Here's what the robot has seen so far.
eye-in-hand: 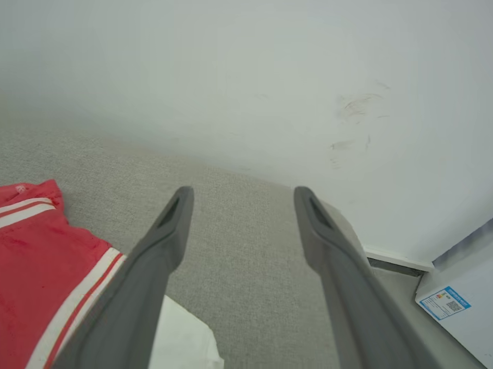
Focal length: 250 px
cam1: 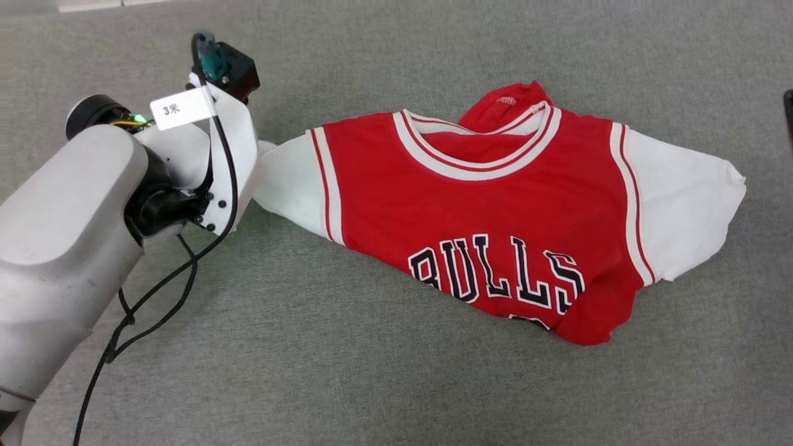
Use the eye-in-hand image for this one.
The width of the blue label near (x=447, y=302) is 4 inches.
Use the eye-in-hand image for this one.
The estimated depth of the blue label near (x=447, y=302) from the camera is 28 inches.
